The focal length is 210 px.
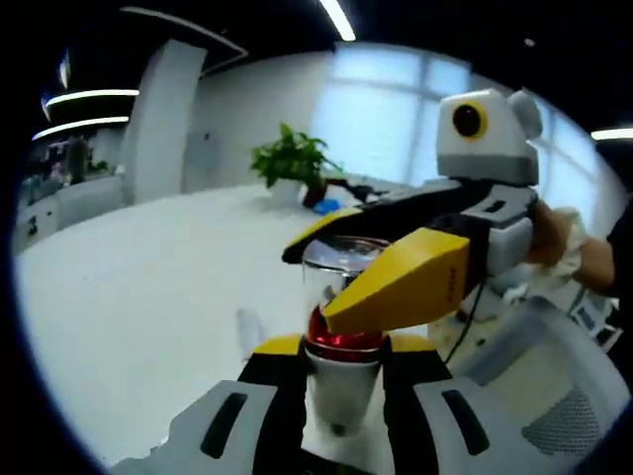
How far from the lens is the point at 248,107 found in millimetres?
2125

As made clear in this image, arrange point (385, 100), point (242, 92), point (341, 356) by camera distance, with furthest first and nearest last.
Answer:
point (242, 92)
point (385, 100)
point (341, 356)

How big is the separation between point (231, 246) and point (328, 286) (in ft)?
1.469

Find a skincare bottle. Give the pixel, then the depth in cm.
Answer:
[341,381], 8.2 cm

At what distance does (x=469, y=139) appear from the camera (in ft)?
0.335

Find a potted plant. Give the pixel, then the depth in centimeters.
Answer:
[295,158], 84.2 centimeters

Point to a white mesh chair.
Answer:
(554, 386)

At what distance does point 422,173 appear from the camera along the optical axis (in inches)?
78.80

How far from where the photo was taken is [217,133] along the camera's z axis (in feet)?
7.478

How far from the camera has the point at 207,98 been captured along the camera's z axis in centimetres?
214.8

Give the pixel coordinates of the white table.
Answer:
(148,287)

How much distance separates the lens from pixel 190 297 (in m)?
0.263

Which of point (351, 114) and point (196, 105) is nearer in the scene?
point (351, 114)

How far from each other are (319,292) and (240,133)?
2.880 m

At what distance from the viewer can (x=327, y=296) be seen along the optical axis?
0.253ft

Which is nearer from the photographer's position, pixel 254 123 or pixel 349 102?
pixel 349 102

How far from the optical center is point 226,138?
228.4cm

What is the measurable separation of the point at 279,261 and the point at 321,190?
56.9 centimetres

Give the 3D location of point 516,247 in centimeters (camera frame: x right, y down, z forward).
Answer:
(7.3, 0.1, 6.2)

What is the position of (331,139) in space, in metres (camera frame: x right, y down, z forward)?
(-0.054, -1.149, 2.102)

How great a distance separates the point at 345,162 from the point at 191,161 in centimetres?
236.0
